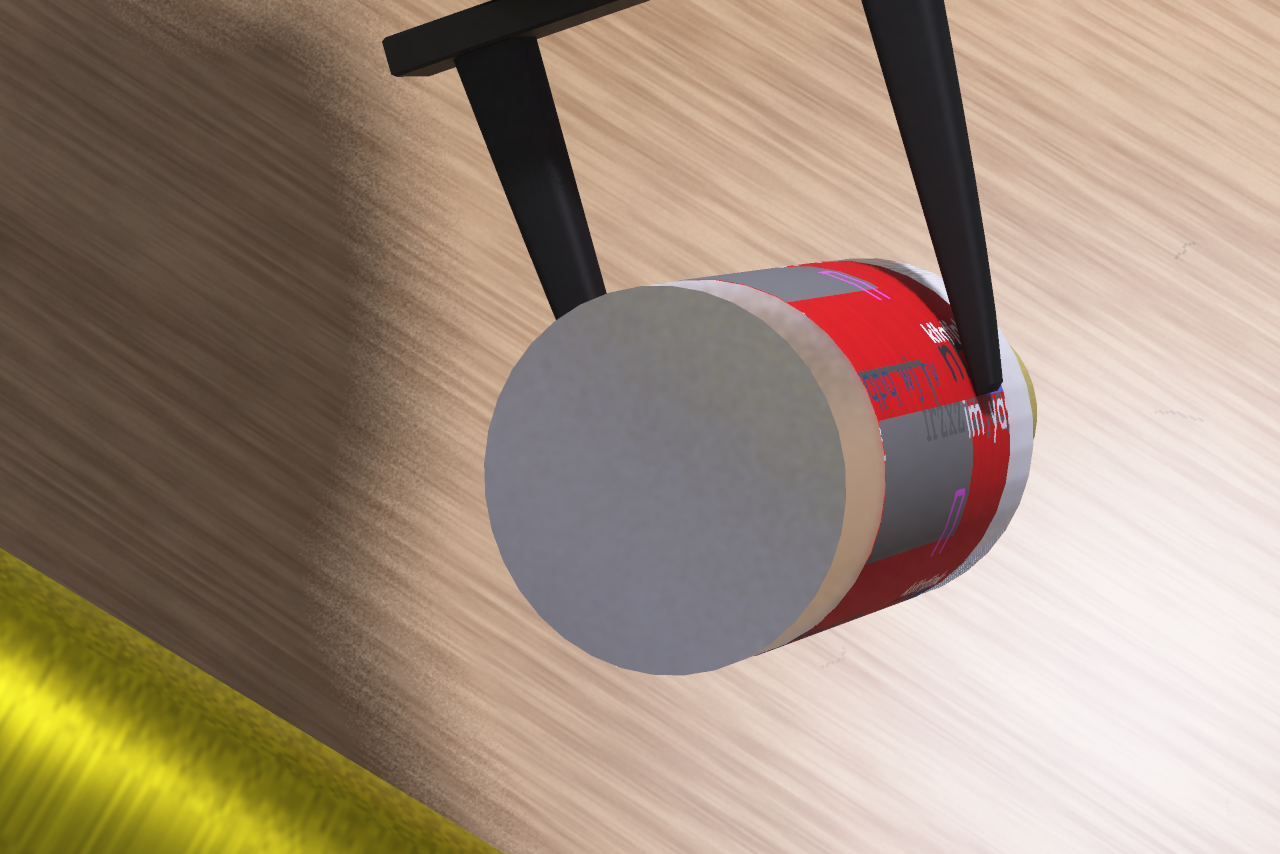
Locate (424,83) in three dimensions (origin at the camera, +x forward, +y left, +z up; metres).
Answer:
(0.869, 0.046, 0.073)

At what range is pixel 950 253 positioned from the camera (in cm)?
57.1

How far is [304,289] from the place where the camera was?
2.791 ft

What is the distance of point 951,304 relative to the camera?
1.876 feet

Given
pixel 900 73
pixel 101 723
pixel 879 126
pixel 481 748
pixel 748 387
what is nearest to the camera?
pixel 101 723

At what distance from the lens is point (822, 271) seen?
57.1 cm

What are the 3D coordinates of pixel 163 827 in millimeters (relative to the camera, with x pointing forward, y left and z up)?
(344, 40, -34)

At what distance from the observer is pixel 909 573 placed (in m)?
0.562

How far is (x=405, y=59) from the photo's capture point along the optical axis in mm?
597

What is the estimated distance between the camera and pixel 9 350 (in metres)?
0.846

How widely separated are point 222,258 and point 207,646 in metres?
0.086

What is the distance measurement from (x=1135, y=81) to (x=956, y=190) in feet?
1.003

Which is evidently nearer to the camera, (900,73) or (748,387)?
(748,387)

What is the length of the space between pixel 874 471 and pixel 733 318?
0.028 meters

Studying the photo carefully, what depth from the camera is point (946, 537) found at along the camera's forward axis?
1.862 feet

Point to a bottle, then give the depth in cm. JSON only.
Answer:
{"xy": [749, 460], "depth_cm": 52.6}

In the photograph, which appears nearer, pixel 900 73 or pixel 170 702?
pixel 170 702
